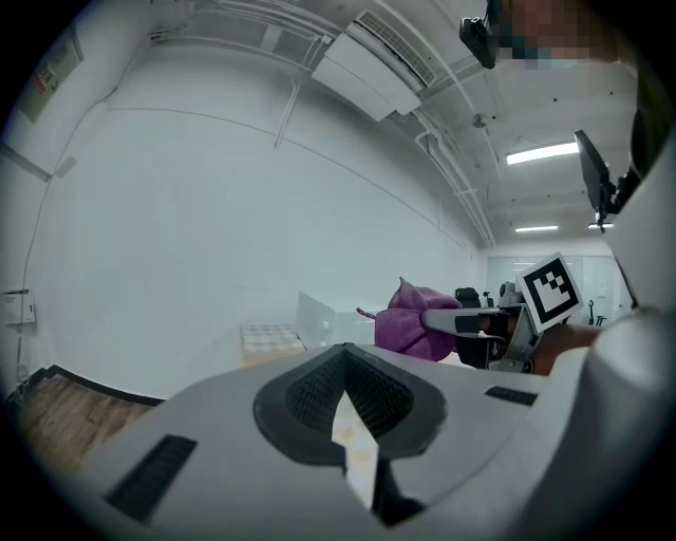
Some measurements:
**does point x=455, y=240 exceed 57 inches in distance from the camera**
Yes.

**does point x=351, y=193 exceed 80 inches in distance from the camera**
No.

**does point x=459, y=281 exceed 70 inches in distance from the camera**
Yes.

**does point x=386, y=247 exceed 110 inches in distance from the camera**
No.

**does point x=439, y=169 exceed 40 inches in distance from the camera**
Yes.

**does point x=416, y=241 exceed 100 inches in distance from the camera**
No.

